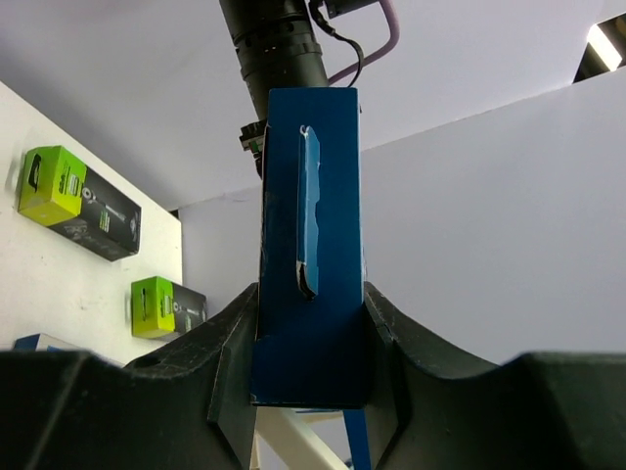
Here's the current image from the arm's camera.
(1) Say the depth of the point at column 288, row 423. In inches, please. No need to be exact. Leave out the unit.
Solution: 6
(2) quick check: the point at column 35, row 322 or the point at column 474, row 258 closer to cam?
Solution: point at column 35, row 322
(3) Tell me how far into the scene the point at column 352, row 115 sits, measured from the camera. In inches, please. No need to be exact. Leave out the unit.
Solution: 5
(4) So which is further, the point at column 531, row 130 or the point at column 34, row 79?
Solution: point at column 531, row 130
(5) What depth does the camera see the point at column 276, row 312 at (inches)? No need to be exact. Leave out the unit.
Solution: 5
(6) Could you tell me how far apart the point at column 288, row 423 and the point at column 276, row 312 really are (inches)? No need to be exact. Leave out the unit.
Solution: 3
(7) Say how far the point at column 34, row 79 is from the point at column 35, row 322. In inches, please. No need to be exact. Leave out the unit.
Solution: 15
